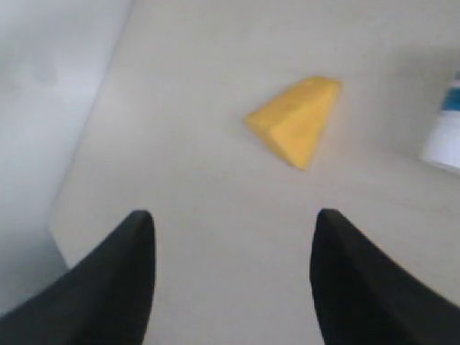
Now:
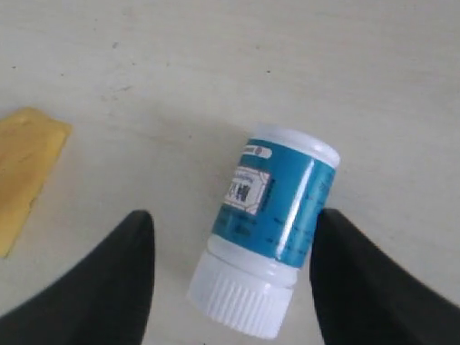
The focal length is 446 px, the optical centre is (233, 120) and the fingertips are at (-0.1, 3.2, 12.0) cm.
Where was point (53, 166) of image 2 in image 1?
[332, 109]
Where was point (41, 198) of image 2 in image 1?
[326, 132]
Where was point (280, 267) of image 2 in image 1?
out of view
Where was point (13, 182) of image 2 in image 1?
[305, 118]
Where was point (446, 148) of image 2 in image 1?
out of view
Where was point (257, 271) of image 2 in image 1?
out of view
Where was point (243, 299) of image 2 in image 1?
out of view
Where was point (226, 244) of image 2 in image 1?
[452, 114]
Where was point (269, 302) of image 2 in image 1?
out of view
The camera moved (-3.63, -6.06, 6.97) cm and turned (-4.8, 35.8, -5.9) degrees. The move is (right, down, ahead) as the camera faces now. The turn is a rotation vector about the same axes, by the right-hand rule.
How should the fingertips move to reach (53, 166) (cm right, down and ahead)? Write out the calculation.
Same point in image 1: (332, 109)
Lens distortion: small
Without the rotation = (332, 109) rotated by (4.8, -35.8, 5.9) degrees = (44, 64)
Shift in y = 64 - 166 = -102 px
Pixels from centre = 64 - 120 = -56 px
Depth = (focal length * move down - pixels from centre * move ahead) / shift = (446 * (-6.06) - (-56) * 6.97) / (-102) = (-2702.76 - (-390.32)) / (-102) = -2312.44 / (-102) = 22.7 cm
Right of the camera = (x - centre x) * depth / focal length = (53 - 233) * 22.7 / 446 = -9.2 cm
Down from the camera = (y - centre y) * depth / focal length = (166 - 120) * 22.7 / 446 = 2.3 cm
From the fingertips = (right, down, depth) - fingertips = (-9.2, 2.3, 22.7) - (-0.1, 3.2, 12.0) = (-9.1, -0.9, 10.7) cm
If I closed now, would that point be between the fingertips? no
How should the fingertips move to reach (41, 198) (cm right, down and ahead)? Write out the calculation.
Same point in image 1: (326, 132)
Lens distortion: small
Without the rotation = (326, 132) rotated by (4.8, -35.8, 5.9) degrees = (35, 88)
Shift in y = 88 - 198 = -110 px
Pixels from centre = 88 - 120 = -32 px
Depth = (focal length * move down - pixels from centre * move ahead) / shift = (446 * (-6.06) - (-32) * 6.97) / (-110) = (-2702.76 - (-223.04)) / (-110) = -2479.72 / (-110) = 22.5 cm
Right of the camera = (x - centre x) * depth / focal length = (41 - 233) * 22.5 / 446 = -9.7 cm
Down from the camera = (y - centre y) * depth / focal length = (198 - 120) * 22.5 / 446 = 3.9 cm
From the fingertips = (right, down, depth) - fingertips = (-9.7, 3.9, 22.5) - (-0.1, 3.2, 12.0) = (-9.6, 0.7, 10.5) cm
If I closed now, would that point be between the fingertips? no
